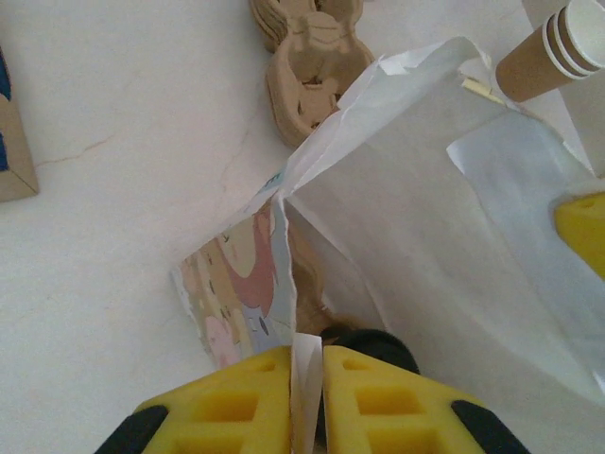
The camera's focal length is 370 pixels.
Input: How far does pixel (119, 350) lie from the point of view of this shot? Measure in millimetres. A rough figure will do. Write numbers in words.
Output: Three hundred millimetres.
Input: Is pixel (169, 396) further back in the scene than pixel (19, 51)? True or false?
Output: False.
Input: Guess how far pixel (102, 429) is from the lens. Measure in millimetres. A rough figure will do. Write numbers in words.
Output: Two hundred eighty-five millimetres.
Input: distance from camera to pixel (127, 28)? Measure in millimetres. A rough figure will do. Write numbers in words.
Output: Three hundred fifty millimetres.
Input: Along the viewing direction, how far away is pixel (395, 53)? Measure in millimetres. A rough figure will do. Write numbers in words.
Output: Four hundred sixty-five millimetres.
